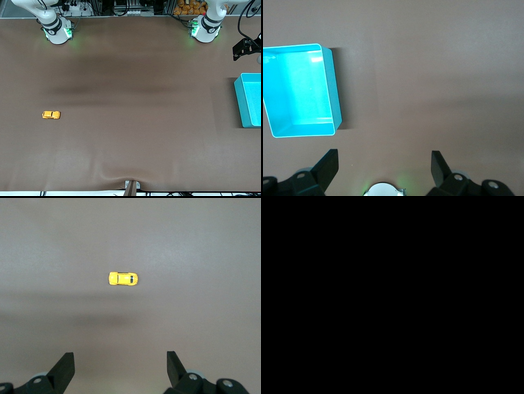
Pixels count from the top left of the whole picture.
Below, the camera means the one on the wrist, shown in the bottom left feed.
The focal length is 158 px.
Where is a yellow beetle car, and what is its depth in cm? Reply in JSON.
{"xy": [123, 278], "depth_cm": 55.6}
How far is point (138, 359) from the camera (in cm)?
63.3
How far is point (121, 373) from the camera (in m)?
0.648
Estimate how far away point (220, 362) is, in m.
0.610
